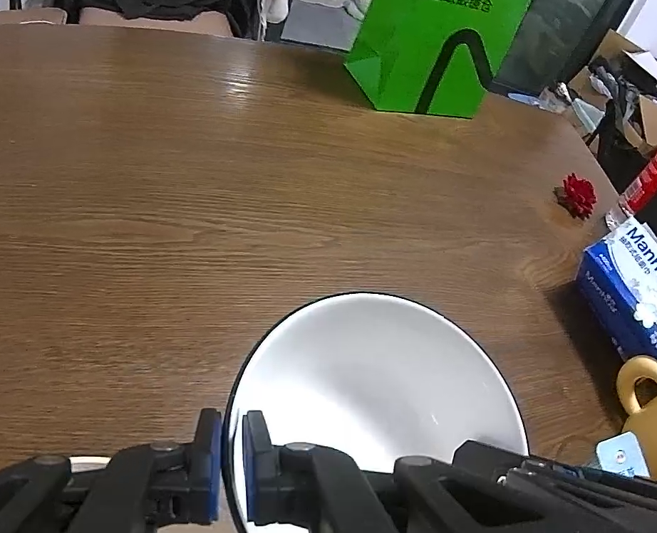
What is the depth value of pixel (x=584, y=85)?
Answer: 2320 millimeters
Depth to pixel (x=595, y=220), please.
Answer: 689 millimeters
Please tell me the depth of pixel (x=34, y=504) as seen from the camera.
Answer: 68 millimeters
